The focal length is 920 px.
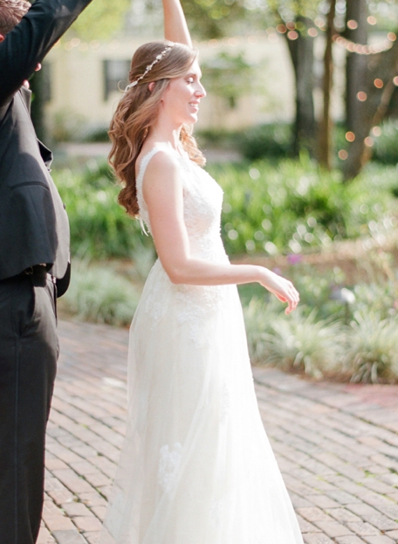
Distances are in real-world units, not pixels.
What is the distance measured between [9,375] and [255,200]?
8.95 m

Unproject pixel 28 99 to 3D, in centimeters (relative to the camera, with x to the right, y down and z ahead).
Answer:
(-59, -59, 313)

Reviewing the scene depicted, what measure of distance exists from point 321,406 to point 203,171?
2895 millimetres

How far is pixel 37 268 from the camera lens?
113 inches

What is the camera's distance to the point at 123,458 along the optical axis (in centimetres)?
324

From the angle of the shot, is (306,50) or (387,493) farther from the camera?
(306,50)

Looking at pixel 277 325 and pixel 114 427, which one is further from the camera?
pixel 277 325

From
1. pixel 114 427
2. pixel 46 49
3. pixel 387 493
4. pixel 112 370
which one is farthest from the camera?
pixel 112 370

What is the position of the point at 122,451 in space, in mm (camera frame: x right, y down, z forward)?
(-268, 627, 3265)

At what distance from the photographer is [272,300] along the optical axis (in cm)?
786

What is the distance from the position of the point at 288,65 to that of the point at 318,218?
2370 centimetres

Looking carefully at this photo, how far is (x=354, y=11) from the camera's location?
59.0 ft

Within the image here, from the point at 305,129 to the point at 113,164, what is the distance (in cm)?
1619

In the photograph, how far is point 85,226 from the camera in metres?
11.1

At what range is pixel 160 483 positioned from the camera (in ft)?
10.1

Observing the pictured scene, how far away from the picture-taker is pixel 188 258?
2.95m

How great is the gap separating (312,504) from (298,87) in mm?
15325

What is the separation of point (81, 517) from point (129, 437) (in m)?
1.03

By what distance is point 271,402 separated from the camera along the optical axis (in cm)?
582

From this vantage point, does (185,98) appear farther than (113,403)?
No

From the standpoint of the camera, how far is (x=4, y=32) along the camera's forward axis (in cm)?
280

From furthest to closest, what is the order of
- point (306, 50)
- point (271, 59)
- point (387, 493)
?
1. point (271, 59)
2. point (306, 50)
3. point (387, 493)

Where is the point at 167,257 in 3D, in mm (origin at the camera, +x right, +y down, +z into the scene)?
(-102, -48, 2957)
